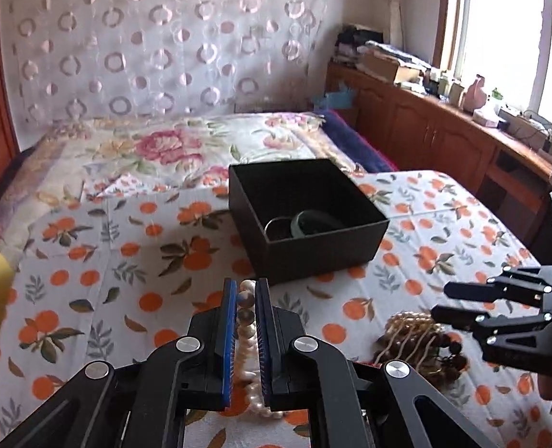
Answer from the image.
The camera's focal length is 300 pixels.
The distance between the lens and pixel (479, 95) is 123.8 cm.
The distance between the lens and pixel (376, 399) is 6.6 cm.
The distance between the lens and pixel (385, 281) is 28.5 cm.
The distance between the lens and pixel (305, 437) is 16.3 cm.
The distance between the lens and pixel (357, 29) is 178.4 cm.
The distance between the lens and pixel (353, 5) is 181.7 cm.
